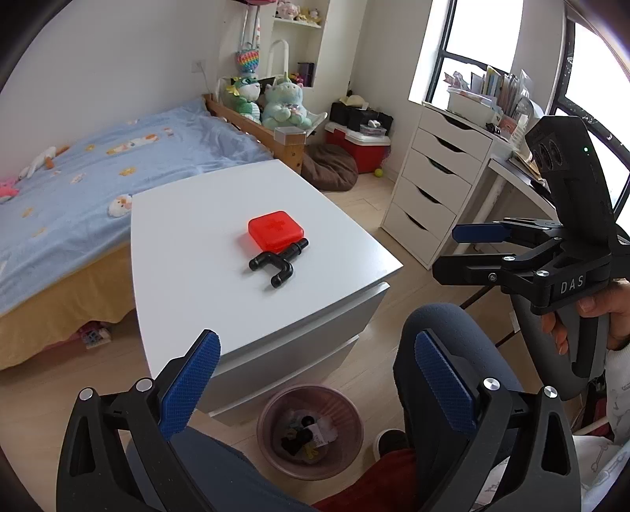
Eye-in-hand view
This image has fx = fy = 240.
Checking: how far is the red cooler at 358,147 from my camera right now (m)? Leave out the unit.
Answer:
1.459
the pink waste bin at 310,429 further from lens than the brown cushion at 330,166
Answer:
No
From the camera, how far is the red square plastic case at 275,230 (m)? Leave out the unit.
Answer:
0.315
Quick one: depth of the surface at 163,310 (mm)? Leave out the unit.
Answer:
228
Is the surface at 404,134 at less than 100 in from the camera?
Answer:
Yes
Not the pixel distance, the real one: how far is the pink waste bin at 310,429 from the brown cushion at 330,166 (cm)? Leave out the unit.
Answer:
142.7
